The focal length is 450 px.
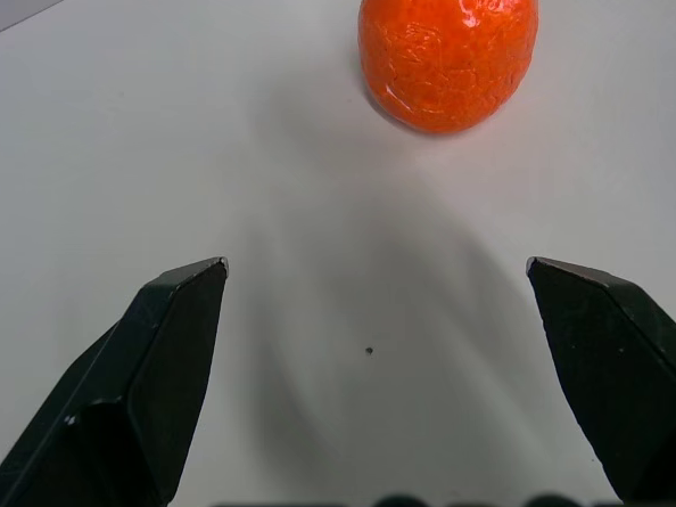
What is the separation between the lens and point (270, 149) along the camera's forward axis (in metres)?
0.201

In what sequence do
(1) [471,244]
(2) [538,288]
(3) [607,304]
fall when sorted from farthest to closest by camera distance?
1. (1) [471,244]
2. (2) [538,288]
3. (3) [607,304]

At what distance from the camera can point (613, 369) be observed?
7.2 cm

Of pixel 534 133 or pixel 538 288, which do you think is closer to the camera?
pixel 538 288

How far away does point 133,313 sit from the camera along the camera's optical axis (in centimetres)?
7.1

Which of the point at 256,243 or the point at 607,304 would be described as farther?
the point at 256,243

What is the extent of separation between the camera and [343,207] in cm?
18.4

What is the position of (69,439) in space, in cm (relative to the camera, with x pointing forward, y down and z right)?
(5.7, 2.4, -3.4)

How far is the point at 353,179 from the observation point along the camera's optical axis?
18.9cm

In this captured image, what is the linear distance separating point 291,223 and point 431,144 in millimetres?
68

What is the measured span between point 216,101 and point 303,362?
134 millimetres

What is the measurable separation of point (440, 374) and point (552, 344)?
6.5 centimetres

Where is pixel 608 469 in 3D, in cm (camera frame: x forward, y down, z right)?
(7.5, 3.7, 4.6)

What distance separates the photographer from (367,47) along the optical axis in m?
0.158

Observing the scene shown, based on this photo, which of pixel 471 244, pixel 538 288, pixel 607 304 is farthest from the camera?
pixel 471 244

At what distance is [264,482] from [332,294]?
0.222ft

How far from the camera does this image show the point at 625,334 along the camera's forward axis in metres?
0.070

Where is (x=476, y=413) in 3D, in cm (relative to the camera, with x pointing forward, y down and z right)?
(14.3, 5.1, 4.4)

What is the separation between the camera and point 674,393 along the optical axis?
0.200ft

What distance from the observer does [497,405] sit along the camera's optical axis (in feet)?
0.468

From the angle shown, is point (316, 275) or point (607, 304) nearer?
point (607, 304)

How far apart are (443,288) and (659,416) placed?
10.1cm

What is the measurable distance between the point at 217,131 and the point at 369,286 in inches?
4.16
